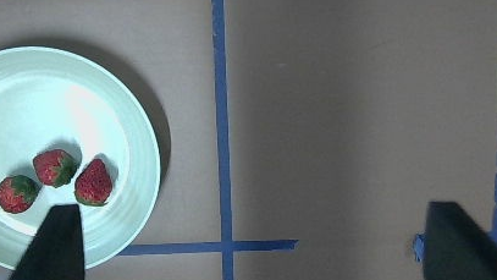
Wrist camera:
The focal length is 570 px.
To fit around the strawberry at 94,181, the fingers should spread 2.8 cm.
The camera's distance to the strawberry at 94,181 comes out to 47.0 cm.
